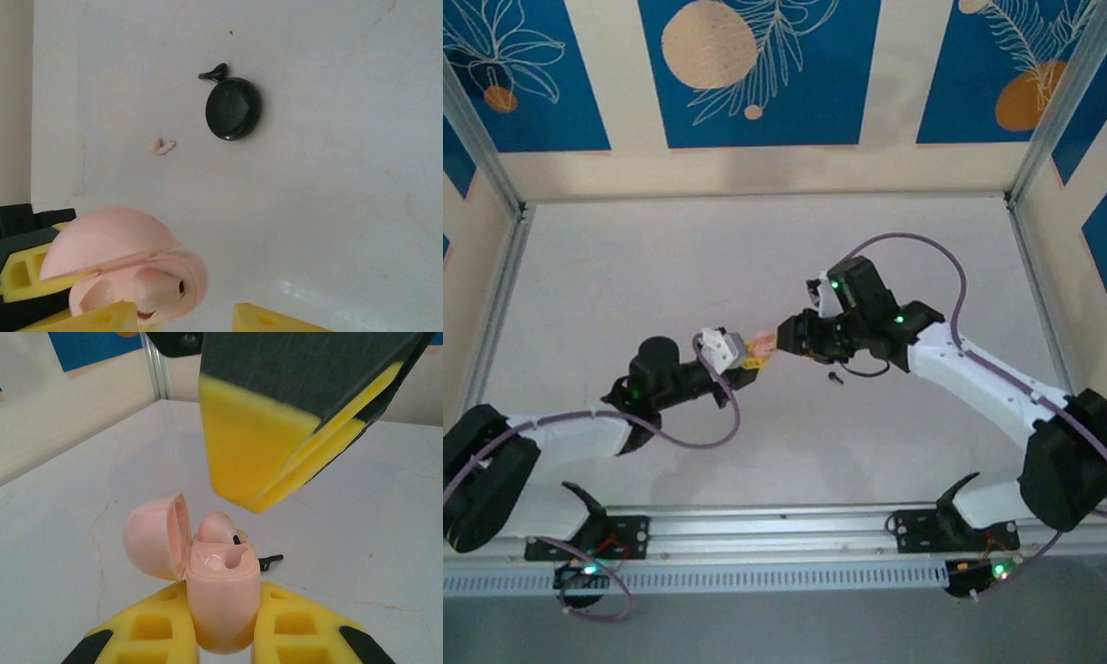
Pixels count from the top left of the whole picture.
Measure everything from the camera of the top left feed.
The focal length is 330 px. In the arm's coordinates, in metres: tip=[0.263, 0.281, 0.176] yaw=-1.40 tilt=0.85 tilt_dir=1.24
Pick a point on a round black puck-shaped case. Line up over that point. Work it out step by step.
Round black puck-shaped case: pixel (233, 108)
Going straight down, the gripper lands at: (366, 236)
Error right in the image ≈ -0.092 m
Error up in the image ≈ 0.088 m
Image right, in the arm's axes = (cos(yaw), sin(yaw)) = (cos(-1.40), sin(-1.40)) = (0.170, -0.985)
Image up, in the arm's axes = (-sin(yaw), cos(yaw)) = (0.985, 0.170)
Move = error right · image right + error up · image up = -0.092 · (0.170, -0.985) + 0.088 · (0.985, 0.170) = (0.071, 0.106) m
Target = tip + move = (0.263, 0.281) + (0.071, 0.106) = (0.334, 0.387) m
Length of the move = √(0.071² + 0.106²) = 0.128 m
Already lined up (within 0.02 m)? 0.128 ≥ 0.02, so no
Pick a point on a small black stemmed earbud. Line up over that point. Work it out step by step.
Small black stemmed earbud: pixel (213, 72)
Going straight down, the gripper lands at: (366, 236)
Error right in the image ≈ -0.121 m
Error up in the image ≈ 0.122 m
Image right, in the arm's axes = (cos(yaw), sin(yaw)) = (cos(-1.40), sin(-1.40)) = (0.170, -0.985)
Image up, in the arm's axes = (-sin(yaw), cos(yaw)) = (0.985, 0.170)
Move = error right · image right + error up · image up = -0.121 · (0.170, -0.985) + 0.122 · (0.985, 0.170) = (0.100, 0.140) m
Target = tip + move = (0.263, 0.281) + (0.100, 0.140) = (0.363, 0.421) m
Length of the move = √(0.100² + 0.140²) = 0.172 m
Already lined up (within 0.02 m)? 0.172 ≥ 0.02, so no
